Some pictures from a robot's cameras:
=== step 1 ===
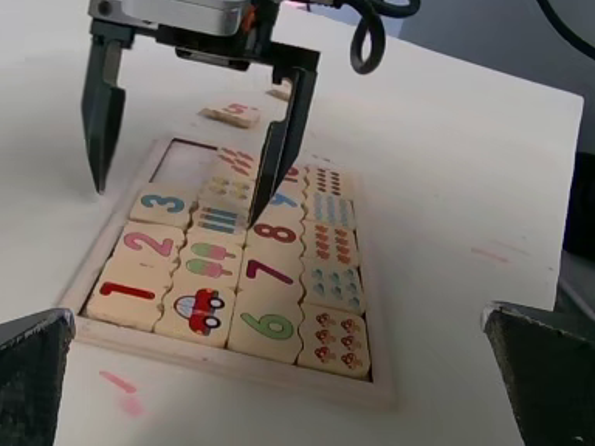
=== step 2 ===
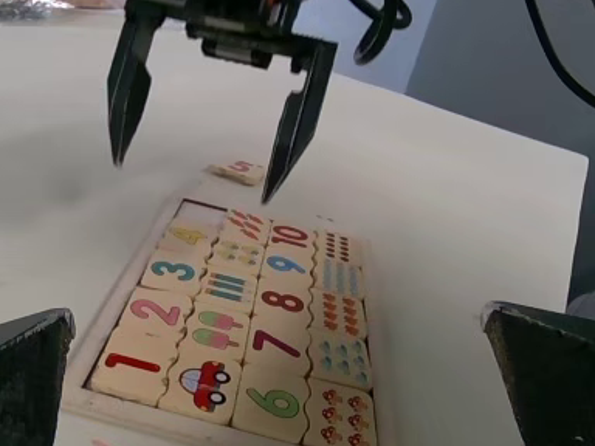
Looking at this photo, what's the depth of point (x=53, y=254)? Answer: 0.283 meters
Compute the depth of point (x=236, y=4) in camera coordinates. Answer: 0.296 meters
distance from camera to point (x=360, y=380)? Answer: 0.264 meters
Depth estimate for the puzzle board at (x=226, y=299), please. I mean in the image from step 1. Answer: 0.248 meters
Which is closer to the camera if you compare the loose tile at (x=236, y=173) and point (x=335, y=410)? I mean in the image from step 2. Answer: point (x=335, y=410)
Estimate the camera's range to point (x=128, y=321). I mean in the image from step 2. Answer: 0.252 meters
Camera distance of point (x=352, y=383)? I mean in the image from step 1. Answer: 0.228 meters
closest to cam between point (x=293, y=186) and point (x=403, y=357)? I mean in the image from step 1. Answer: point (x=403, y=357)
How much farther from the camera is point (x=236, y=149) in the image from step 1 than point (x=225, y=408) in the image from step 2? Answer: 0.161 meters
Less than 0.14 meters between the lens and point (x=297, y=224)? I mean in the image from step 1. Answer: no
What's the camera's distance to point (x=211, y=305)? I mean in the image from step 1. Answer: 0.242 meters
